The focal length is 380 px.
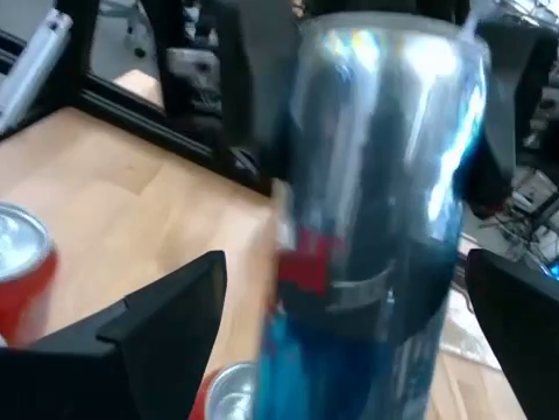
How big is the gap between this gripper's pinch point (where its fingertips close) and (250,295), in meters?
0.301

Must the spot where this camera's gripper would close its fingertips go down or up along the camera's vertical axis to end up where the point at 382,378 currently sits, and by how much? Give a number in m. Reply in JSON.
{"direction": "down", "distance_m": 0.020}

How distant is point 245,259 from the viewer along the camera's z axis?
0.433m

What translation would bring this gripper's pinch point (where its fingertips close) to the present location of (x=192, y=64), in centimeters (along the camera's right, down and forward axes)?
(-5.6, -7.9, 5.3)

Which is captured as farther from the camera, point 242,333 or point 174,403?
point 242,333

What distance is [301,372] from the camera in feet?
0.291

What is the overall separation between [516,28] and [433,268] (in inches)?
3.61

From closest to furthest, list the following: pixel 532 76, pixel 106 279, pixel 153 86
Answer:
pixel 532 76
pixel 106 279
pixel 153 86

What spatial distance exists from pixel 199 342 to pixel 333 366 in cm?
3.1

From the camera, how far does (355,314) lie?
0.276 ft

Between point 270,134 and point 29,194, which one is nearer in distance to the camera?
point 270,134

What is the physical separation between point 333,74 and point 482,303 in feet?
0.235

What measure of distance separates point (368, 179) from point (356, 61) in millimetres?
25

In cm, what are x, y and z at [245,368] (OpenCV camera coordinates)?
(-1.7, 8.1, 19.4)

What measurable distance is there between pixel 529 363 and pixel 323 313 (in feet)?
0.155

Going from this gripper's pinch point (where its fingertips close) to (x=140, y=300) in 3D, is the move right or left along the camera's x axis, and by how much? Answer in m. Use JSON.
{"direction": "left", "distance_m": 0.048}

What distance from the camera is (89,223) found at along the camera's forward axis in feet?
1.249

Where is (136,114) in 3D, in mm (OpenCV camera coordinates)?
(-193, -130, 534)

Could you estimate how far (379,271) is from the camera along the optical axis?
83mm

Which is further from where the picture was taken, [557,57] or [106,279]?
[106,279]

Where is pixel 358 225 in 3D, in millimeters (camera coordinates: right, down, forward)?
(17, 3, 81)

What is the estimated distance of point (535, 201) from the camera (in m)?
3.290

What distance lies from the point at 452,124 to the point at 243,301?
33.7 cm

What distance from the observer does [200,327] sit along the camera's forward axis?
0.286 ft

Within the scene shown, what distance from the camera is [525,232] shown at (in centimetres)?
312.0

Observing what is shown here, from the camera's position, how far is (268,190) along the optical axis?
54.9 centimetres

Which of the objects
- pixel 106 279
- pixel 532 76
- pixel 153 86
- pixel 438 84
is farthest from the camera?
pixel 153 86
